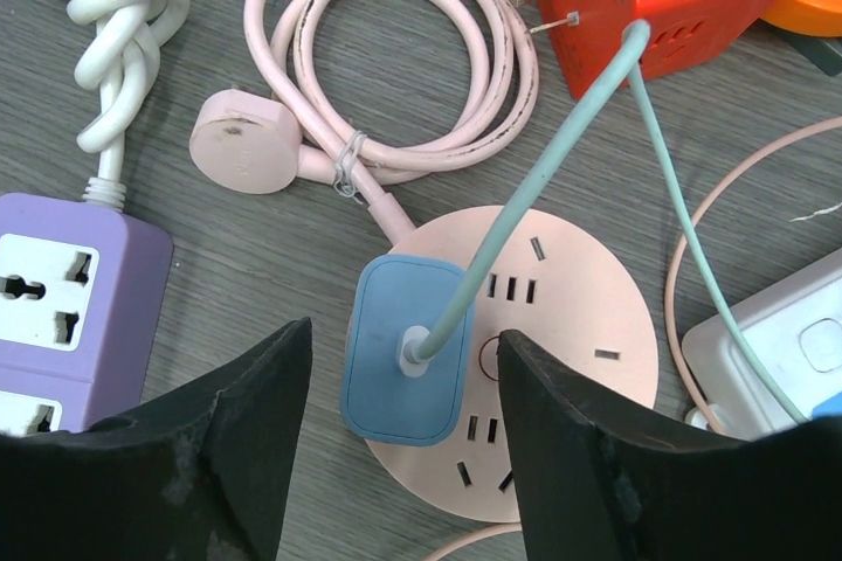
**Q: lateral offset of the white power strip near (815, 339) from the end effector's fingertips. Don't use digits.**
Right thirteen centimetres

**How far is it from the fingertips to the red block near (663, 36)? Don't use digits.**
Thirteen centimetres

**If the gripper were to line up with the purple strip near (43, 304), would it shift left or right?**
Left

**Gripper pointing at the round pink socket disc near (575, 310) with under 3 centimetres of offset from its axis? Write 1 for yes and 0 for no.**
0

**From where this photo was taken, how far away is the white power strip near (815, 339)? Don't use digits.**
Sixteen centimetres

